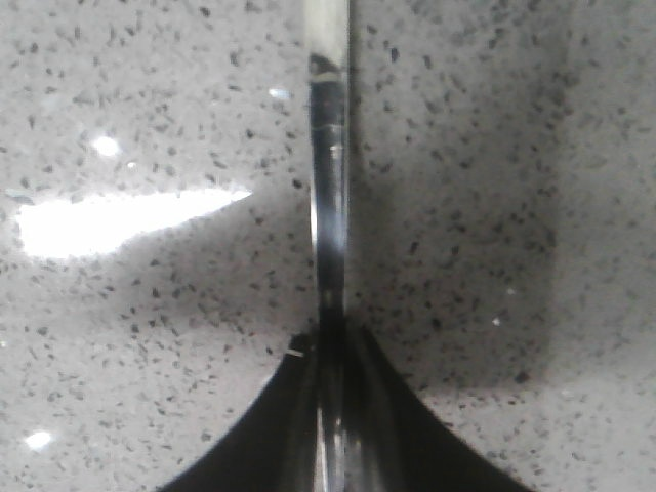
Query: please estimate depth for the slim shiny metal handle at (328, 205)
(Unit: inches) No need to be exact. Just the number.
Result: 4
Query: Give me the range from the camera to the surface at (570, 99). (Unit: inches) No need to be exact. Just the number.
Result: 4
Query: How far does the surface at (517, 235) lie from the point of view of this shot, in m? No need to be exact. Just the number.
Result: 0.12
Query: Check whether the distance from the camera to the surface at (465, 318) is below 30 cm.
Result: Yes
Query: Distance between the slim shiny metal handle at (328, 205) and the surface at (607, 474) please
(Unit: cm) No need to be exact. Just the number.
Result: 11
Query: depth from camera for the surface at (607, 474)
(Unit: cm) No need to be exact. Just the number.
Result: 14
